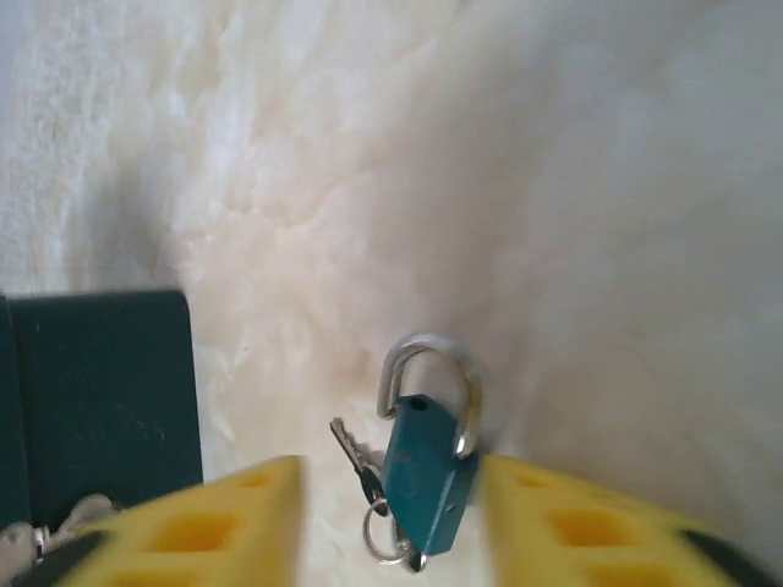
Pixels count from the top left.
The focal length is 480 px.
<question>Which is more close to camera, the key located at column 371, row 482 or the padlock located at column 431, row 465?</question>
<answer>The padlock</answer>
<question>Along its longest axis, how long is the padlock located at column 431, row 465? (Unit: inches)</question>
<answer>Roughly 2 in</answer>
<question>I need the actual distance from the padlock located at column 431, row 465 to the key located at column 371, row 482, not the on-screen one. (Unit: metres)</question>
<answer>Roughly 0.03 m</answer>
